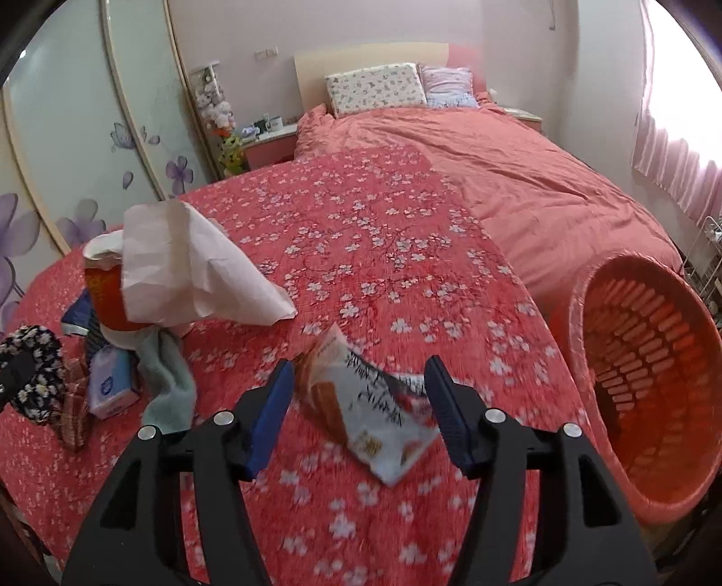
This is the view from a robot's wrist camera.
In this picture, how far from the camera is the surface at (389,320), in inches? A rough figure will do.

approximately 7 inches

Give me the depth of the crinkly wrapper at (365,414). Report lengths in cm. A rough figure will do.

approximately 12 centimeters

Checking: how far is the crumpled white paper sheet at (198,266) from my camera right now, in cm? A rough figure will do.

approximately 13 centimeters

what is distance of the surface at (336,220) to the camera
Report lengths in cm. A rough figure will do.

approximately 25 centimeters

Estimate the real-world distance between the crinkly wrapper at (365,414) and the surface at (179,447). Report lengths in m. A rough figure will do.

approximately 0.08 meters

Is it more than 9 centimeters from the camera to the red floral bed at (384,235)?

yes

